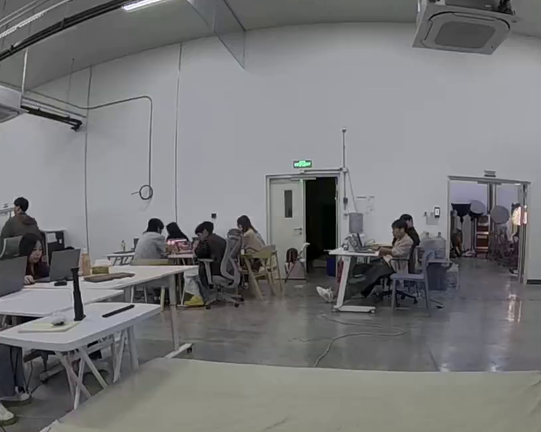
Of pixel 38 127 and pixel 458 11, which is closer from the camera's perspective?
pixel 458 11

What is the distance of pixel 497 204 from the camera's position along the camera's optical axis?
6.713 m

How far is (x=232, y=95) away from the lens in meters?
7.763

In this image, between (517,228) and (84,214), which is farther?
(84,214)

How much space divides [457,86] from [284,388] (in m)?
7.301

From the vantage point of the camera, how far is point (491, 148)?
6469 mm

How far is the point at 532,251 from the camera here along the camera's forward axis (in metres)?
6.167

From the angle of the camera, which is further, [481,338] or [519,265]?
[519,265]

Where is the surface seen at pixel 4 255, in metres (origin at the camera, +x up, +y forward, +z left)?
(-0.191, 2.520, 2.091)

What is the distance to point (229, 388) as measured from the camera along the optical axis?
4.113ft

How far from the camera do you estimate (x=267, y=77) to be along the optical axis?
299.37 inches

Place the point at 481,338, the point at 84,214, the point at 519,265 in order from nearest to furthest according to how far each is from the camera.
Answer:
the point at 481,338, the point at 519,265, the point at 84,214

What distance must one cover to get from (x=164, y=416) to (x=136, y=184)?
25.450ft

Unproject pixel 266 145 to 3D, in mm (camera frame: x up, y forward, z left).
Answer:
(1418, 7550, 103)

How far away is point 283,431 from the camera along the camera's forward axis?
3.039 feet

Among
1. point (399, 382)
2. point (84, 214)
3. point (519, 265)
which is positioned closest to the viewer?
point (399, 382)

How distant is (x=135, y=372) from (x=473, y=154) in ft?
23.108

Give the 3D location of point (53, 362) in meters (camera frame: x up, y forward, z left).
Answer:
(-1.144, 2.769, 1.925)

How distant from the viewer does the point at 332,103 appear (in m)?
7.271

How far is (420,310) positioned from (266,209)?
3.878 m

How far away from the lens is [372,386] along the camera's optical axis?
1198 mm

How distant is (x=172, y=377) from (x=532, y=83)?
27.044 ft

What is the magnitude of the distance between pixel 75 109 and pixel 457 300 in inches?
368.51
